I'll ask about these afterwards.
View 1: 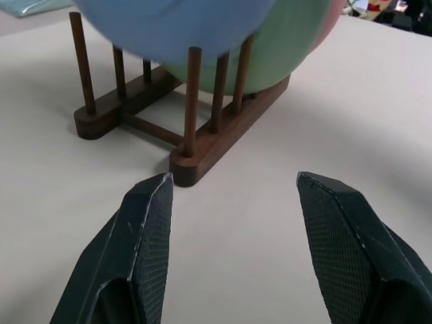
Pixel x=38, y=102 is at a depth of 11 inches.
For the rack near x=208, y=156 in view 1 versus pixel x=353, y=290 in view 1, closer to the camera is pixel x=353, y=290 in view 1.
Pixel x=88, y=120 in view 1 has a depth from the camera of 10 inches.
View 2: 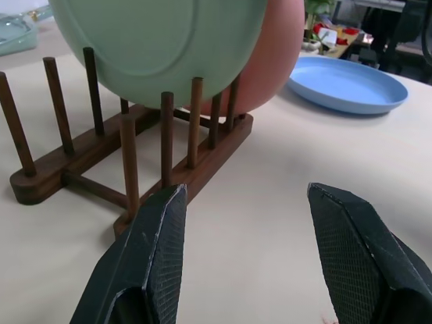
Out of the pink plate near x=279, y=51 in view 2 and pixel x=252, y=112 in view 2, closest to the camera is the pink plate near x=279, y=51 in view 2.
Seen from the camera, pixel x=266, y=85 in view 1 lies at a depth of 11 inches.
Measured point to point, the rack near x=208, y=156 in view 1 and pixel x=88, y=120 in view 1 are 4 inches apart.
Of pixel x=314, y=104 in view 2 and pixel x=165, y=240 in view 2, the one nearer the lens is pixel x=165, y=240 in view 2.
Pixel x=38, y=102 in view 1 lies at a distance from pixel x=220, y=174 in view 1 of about 7 inches.
